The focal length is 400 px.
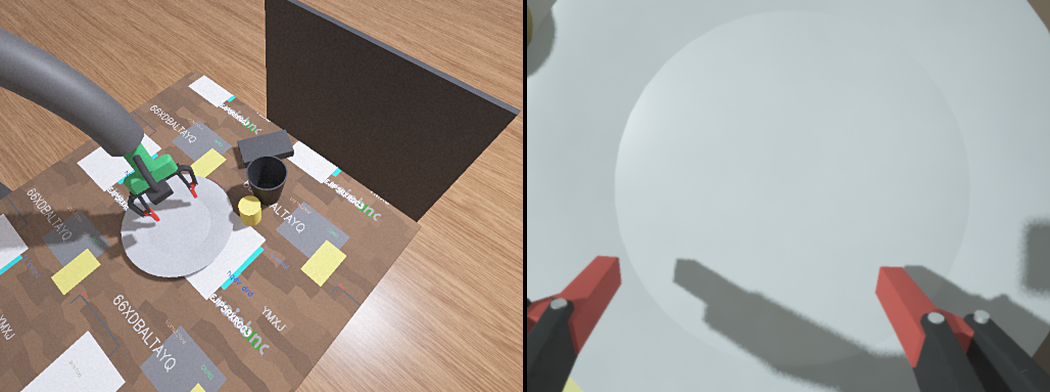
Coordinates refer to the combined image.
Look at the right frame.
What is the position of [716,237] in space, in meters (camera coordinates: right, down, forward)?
(-0.028, 0.016, 0.157)

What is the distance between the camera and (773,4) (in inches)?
5.85

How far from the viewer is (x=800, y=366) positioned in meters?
0.162

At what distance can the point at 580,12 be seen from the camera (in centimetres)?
13.8

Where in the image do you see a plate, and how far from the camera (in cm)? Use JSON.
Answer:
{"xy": [789, 176], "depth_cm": 15.5}

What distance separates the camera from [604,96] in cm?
14.9

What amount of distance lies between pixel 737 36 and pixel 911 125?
0.252ft

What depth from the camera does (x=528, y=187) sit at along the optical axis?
145 millimetres

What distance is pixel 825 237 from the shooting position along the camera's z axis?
15.7cm

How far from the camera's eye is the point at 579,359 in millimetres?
150

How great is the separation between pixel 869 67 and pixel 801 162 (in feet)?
0.153

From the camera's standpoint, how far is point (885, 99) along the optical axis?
0.152 m

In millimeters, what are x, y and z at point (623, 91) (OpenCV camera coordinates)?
(-66, -43, 151)
